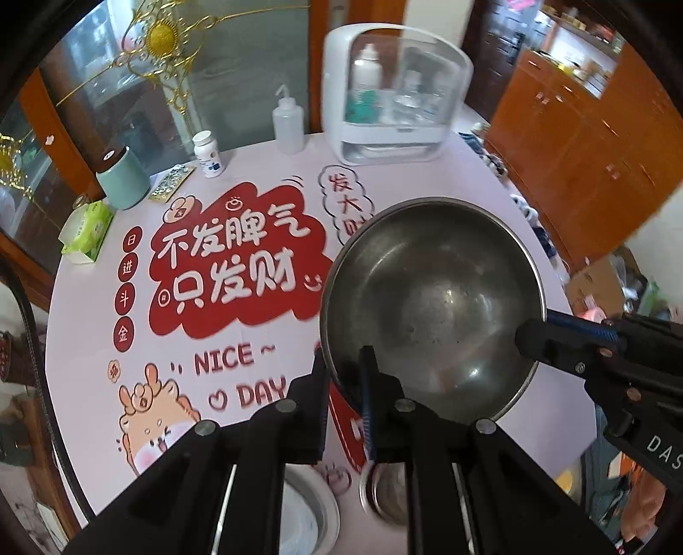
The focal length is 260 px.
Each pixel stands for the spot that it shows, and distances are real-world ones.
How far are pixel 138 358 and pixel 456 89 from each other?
2.435 feet

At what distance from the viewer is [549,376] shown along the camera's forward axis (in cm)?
34.9

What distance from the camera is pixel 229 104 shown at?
0.451m

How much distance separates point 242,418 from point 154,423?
155 mm

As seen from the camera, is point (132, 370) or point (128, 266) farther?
point (128, 266)

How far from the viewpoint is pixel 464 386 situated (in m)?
0.125

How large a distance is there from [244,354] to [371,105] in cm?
47.4

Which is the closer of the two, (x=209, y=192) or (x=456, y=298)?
(x=456, y=298)

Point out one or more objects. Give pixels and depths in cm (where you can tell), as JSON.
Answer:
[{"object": "green tissue pack", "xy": [85, 231]}, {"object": "large steel bowl", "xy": [431, 312], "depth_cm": 13.9}, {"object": "white plate", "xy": [307, 508], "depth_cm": 24.5}, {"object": "pill bottle", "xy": [207, 154], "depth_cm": 42.6}, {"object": "blister pack", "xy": [170, 188], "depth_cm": 46.2}, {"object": "teal canister", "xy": [121, 179]}]

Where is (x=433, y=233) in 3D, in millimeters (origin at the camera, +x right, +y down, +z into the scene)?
(49, -30, 131)

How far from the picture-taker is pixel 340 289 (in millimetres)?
121

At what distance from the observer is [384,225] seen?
0.125m

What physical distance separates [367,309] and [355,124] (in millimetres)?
397

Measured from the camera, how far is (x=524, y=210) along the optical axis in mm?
1442

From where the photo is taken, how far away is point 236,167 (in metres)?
0.497

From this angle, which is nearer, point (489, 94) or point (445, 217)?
point (445, 217)

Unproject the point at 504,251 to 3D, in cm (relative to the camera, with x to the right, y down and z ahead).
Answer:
(8.7, -2.0, 11.7)

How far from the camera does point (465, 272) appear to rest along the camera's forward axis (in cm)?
13.3
